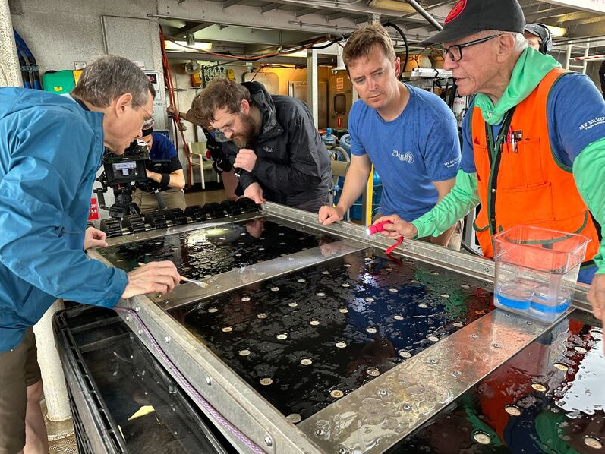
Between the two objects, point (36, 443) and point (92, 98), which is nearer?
point (92, 98)

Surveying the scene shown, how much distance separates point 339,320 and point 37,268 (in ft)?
2.40

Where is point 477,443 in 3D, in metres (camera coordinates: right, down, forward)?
(0.28, 0.35, 0.67)

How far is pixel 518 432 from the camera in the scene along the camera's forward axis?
2.26 ft

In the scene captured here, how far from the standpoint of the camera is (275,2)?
3.96m

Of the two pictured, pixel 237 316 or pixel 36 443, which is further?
pixel 36 443

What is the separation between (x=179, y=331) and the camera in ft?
3.05

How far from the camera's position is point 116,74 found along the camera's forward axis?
130cm

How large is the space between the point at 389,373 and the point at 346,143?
4624 mm

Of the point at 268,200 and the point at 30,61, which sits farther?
the point at 30,61

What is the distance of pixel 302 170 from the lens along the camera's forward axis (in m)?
2.33

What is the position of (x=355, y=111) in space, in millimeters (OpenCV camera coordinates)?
(283, -616, 2235)

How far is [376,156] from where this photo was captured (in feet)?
7.14

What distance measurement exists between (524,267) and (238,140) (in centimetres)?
167

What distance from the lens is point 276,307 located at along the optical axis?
1.16 meters

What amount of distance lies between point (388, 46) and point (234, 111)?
85 centimetres

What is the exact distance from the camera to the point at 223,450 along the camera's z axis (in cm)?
81

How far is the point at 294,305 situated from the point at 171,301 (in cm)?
35

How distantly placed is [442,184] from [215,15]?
322 cm

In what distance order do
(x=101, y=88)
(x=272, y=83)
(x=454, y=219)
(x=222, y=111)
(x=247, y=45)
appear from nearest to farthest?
1. (x=101, y=88)
2. (x=454, y=219)
3. (x=222, y=111)
4. (x=247, y=45)
5. (x=272, y=83)

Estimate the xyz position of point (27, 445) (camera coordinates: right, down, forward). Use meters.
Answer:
(-1.06, 0.84, 1.61)

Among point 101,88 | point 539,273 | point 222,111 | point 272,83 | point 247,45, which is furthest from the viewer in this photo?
point 272,83

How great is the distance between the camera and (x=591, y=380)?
802 mm
